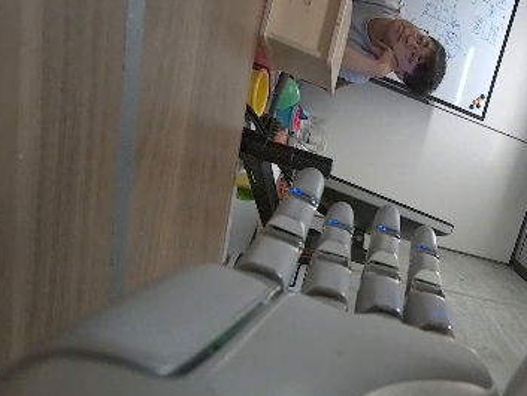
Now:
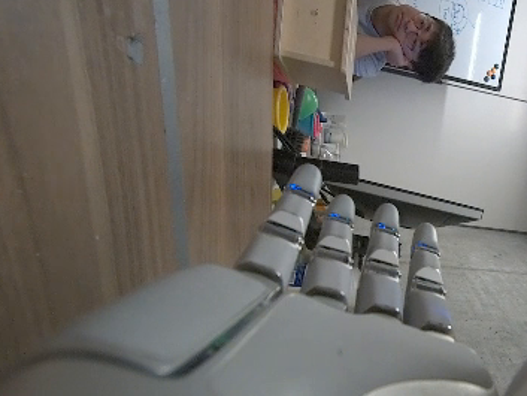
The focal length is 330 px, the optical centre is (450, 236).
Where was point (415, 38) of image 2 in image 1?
[414, 51]
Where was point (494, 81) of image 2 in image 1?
[479, 110]
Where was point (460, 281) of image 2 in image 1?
hidden
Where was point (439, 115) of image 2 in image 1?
[422, 134]
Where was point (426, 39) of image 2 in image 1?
[424, 55]
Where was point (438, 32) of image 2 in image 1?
[435, 50]
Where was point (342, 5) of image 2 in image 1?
[337, 0]
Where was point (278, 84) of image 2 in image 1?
[259, 67]
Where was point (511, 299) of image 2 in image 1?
[472, 323]
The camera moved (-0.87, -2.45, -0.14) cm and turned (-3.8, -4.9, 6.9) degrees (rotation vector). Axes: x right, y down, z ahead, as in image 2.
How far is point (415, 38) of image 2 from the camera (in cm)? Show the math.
Match in image 1: (414, 51)
Lens distortion: small, but non-square pixels can throw off triangulation
Depth ~ 120.8 cm
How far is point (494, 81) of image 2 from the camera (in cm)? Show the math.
Match in image 1: (479, 110)
Lens distortion: small, but non-square pixels can throw off triangulation
Depth ~ 201.5 cm
